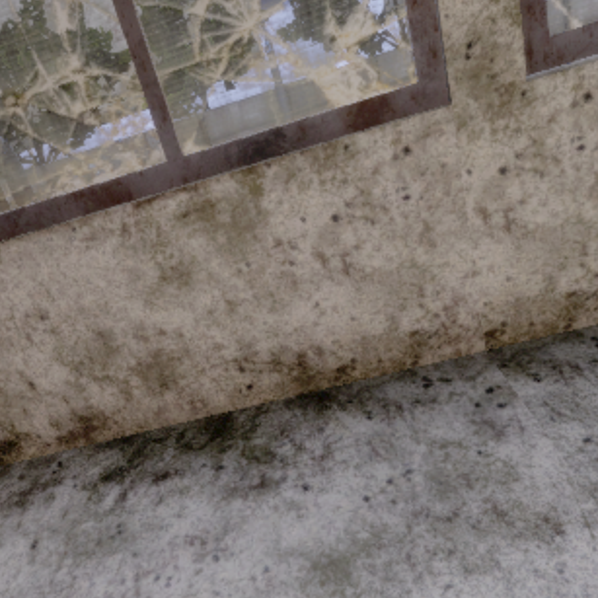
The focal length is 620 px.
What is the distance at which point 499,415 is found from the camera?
72.3 inches

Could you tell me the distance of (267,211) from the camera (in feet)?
6.27

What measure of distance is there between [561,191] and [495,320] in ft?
1.41

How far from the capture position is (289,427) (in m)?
2.01

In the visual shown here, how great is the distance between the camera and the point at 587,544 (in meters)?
1.39

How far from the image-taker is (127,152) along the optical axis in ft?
69.2

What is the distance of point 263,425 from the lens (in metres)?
2.05

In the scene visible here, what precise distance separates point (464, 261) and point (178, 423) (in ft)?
3.63

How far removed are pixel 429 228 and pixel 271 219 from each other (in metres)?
0.48

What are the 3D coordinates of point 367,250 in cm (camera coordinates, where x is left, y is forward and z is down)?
(-20, 199, -14)

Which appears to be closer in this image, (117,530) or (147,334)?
(117,530)

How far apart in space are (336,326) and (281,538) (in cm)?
75

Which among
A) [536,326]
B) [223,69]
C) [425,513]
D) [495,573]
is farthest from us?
[223,69]

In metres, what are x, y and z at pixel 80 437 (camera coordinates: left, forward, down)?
(0.81, 2.18, 0.51)

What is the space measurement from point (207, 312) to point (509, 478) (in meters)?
1.01

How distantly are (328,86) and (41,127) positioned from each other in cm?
1032

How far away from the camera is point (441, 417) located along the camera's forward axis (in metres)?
1.89

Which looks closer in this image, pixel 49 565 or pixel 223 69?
pixel 49 565

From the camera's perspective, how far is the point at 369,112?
1851 millimetres

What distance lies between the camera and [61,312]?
1984 mm

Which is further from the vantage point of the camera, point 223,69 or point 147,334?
point 223,69

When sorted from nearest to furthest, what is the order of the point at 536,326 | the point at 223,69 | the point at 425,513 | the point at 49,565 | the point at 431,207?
the point at 425,513 → the point at 49,565 → the point at 431,207 → the point at 536,326 → the point at 223,69

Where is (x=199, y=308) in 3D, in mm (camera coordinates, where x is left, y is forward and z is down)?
(333, 2019, 36)
